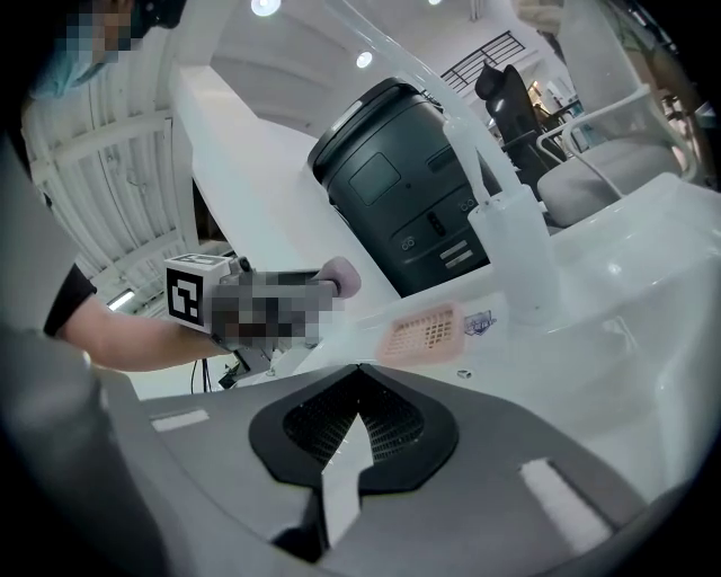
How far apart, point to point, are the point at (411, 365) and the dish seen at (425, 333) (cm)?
Looks like 4.7 cm.
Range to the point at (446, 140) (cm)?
Looks like 40.5 cm.
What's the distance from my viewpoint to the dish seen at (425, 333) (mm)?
About 215 mm from the camera.
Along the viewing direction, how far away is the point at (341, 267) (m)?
Maybe 0.177 m.
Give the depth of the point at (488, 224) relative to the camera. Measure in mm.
Depth: 105 mm.
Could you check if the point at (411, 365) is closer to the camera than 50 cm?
yes
